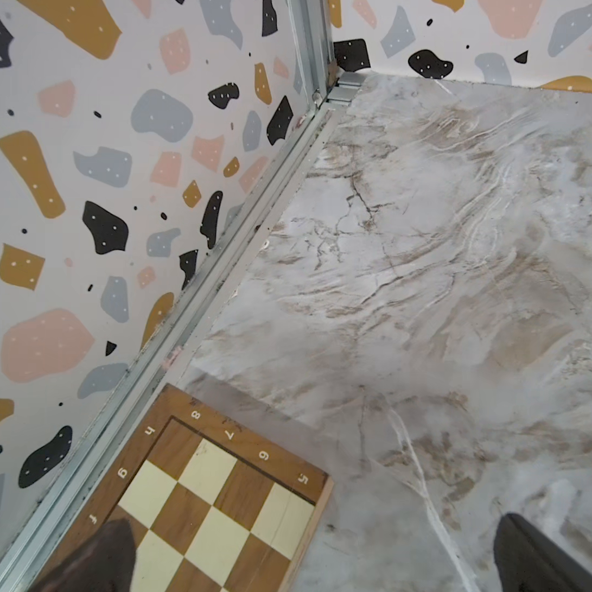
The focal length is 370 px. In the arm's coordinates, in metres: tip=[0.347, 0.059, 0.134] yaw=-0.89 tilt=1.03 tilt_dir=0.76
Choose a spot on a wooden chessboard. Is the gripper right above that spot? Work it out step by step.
Wooden chessboard: pixel (208, 514)
Spot straight below the gripper: (348, 554)
Offset right in the image ≈ -0.072 m
Offset up in the image ≈ 0.017 m
Image right, in the arm's axes = (cos(yaw), sin(yaw)) = (cos(-0.89), sin(-0.89)) = (0.629, -0.777)
Image up, in the arm's axes = (-sin(yaw), cos(yaw)) = (0.777, 0.629)
Move = offset right × image right + offset up × image up = -0.072 × (0.629, -0.777) + 0.017 × (0.777, 0.629) = (-0.032, 0.067) m
New position = tip + move = (0.347, 0.059) + (-0.032, 0.067) = (0.315, 0.126) m
Distance to move = √((-0.032)² + 0.067²) = 0.074 m
Lined up (within 0.02 m)? 0.074 ≥ 0.02, so no
